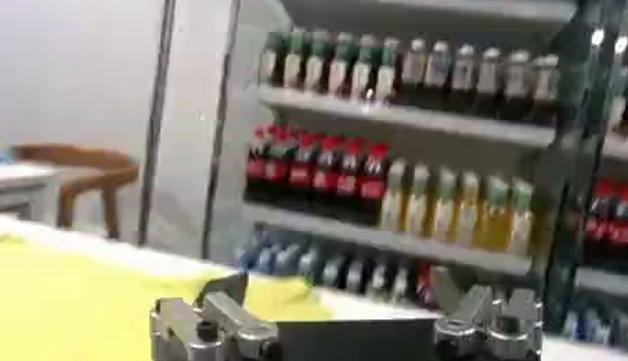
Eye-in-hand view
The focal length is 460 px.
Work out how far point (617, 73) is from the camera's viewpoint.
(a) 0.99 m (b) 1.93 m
a
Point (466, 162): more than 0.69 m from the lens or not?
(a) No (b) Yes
b
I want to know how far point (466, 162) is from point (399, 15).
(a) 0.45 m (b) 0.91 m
a
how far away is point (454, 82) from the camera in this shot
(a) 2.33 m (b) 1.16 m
b
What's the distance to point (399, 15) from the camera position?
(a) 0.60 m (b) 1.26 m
b
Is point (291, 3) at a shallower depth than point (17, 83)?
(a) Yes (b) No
a
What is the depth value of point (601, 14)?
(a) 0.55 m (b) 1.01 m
b
